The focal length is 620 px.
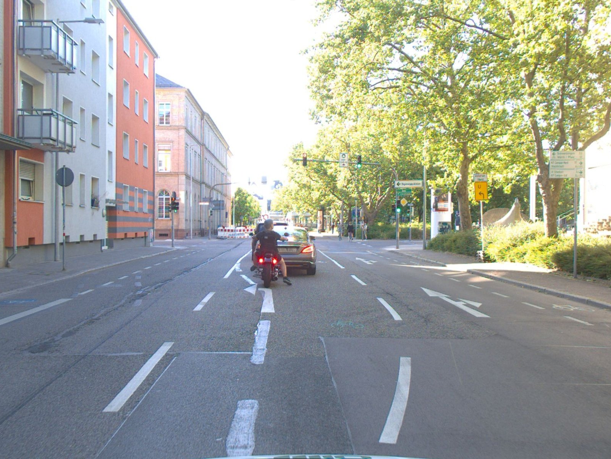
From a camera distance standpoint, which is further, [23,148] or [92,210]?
[92,210]

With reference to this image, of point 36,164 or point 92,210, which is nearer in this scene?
point 36,164

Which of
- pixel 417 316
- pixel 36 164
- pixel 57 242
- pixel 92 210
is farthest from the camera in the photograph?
pixel 92 210

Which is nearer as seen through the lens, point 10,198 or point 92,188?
point 10,198

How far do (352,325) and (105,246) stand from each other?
80.3ft

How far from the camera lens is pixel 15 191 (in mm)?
19327

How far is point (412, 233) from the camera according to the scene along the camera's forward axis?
6305cm

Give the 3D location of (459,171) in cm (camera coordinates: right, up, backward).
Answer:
(787, 281, -3172)

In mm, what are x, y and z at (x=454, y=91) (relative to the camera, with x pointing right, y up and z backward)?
(7364, 6517, -30694)

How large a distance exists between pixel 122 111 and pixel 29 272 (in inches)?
631

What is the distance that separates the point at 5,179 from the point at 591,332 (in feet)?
56.2

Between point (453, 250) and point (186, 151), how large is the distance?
118 feet

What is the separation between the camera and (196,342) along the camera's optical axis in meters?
8.10

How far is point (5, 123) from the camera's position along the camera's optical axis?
1912 cm

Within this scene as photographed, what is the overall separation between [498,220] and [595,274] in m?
11.3

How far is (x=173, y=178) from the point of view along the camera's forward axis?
191 feet

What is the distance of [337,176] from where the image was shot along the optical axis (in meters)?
68.4

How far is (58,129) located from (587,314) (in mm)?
16711

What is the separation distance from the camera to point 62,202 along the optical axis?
2381cm

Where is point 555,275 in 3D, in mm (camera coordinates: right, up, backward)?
(7406, -1307, -18486)

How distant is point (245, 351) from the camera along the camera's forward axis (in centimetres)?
751

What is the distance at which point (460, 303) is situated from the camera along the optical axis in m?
12.4

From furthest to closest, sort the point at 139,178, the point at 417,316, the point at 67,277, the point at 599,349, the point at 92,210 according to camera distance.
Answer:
the point at 139,178 → the point at 92,210 → the point at 67,277 → the point at 417,316 → the point at 599,349
